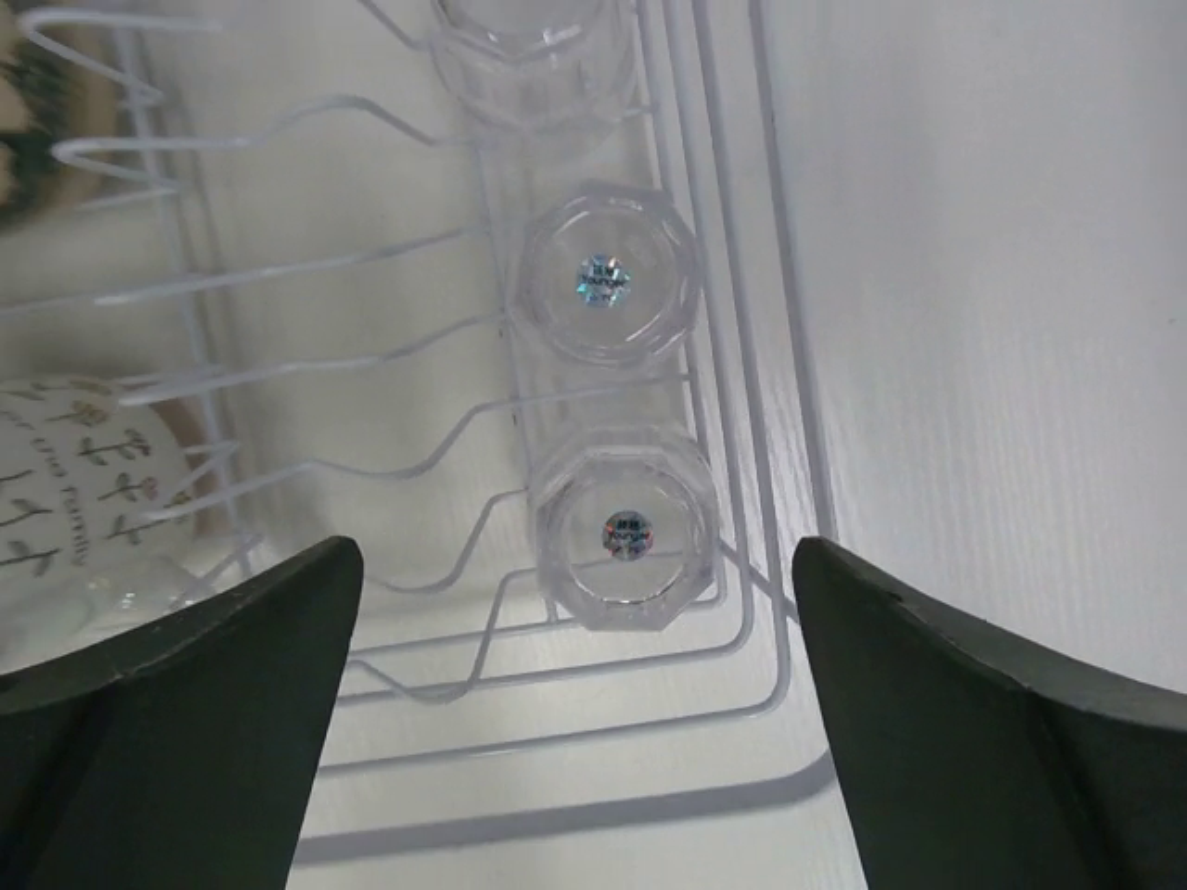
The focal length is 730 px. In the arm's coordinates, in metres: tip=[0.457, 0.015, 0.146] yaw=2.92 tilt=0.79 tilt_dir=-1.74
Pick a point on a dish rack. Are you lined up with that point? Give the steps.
Dish rack: pixel (633, 722)
Spot straight below the gripper: (583, 520)
Gap right in the picture ≈ 0.016 m
Gap up in the picture ≈ -0.098 m
Picture right, in the arm's axes = (cos(yaw), sin(yaw)) = (cos(2.92), sin(2.92)) = (-0.976, 0.220)
Picture up, in the arm's axes = (-sin(yaw), cos(yaw)) = (-0.220, -0.976)
Move = gap right × picture right + gap up × picture up = 0.016 × (-0.976, 0.220) + (-0.098) × (-0.220, -0.976) = (0.006, 0.099) m
Target = tip + move = (0.457, 0.015) + (0.006, 0.099) = (0.463, 0.114) m
Distance to move = √(0.006² + 0.099²) = 0.099 m
Lined up (within 0.02 m)? 0.099 ≥ 0.02, so no
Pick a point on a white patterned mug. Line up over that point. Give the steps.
White patterned mug: pixel (88, 462)
Spot straight below the gripper: (583, 520)
Gap right in the picture ≈ -0.146 m
Gap up in the picture ≈ 0.010 m
Picture right, in the arm's axes = (cos(yaw), sin(yaw)) = (cos(2.92), sin(2.92)) = (-0.976, 0.220)
Picture up, in the arm's axes = (-sin(yaw), cos(yaw)) = (-0.220, -0.976)
Move = gap right × picture right + gap up × picture up = -0.146 × (-0.976, 0.220) + 0.010 × (-0.220, -0.976) = (0.140, -0.042) m
Target = tip + move = (0.457, 0.015) + (0.140, -0.042) = (0.597, -0.027) m
Distance to move = √(0.140² + (-0.042)²) = 0.146 m
Already lined up (within 0.02 m)? 0.146 ≥ 0.02, so no
